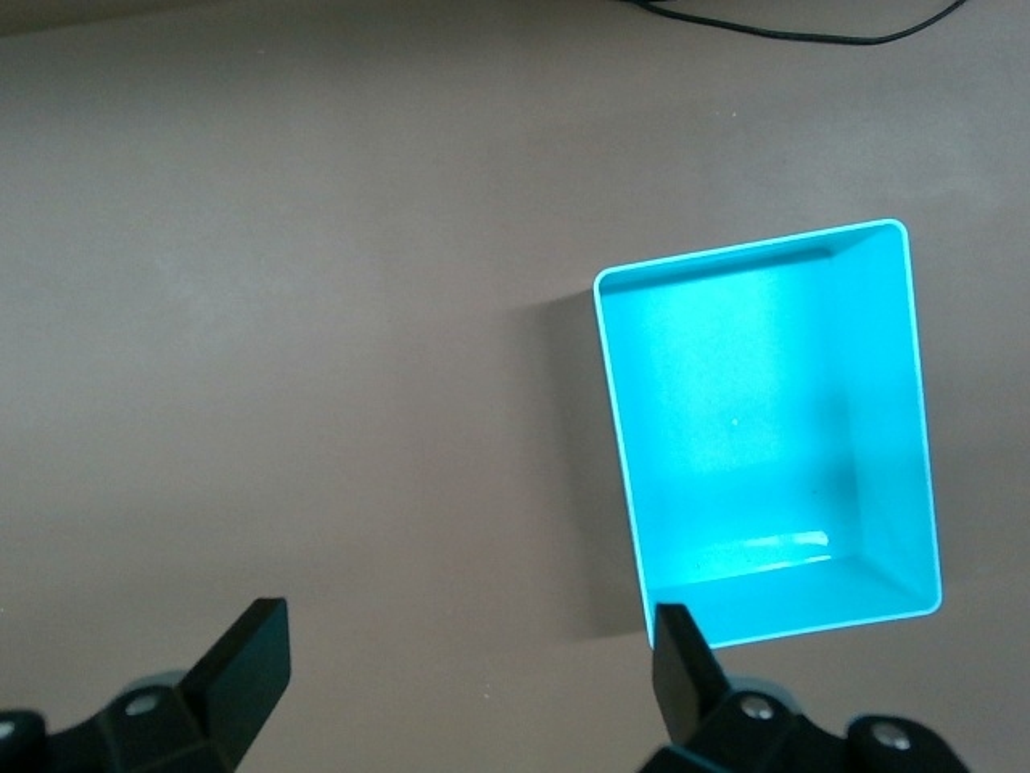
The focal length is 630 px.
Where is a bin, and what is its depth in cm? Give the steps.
Location: (803, 603)
Opposite edges: (622, 462), (926, 414)
Size in pixels = sqrt((926 - 622)^2 + (462 - 414)^2) = 308 px
Physical size: about 25.1 cm
Depth = focal length * physical size / size in pixels = 630 * 25.1 / 308 = 51.3 cm
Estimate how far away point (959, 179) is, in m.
0.55
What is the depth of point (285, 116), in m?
0.55
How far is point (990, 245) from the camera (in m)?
0.56
